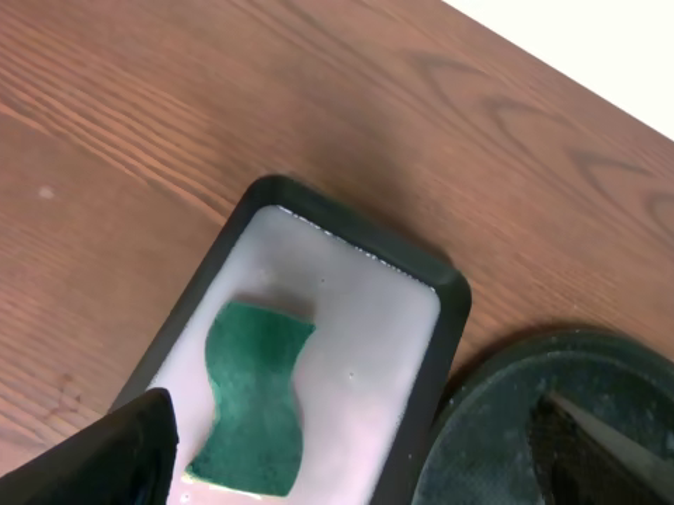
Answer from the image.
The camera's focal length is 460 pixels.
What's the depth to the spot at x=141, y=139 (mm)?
about 364 millimetres
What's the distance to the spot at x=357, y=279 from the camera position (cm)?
about 36.4 centimetres
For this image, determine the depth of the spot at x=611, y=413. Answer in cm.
about 37.9 centimetres
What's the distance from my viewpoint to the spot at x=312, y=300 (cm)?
about 35.1 centimetres
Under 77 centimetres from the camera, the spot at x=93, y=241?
yes
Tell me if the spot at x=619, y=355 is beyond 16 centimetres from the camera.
yes
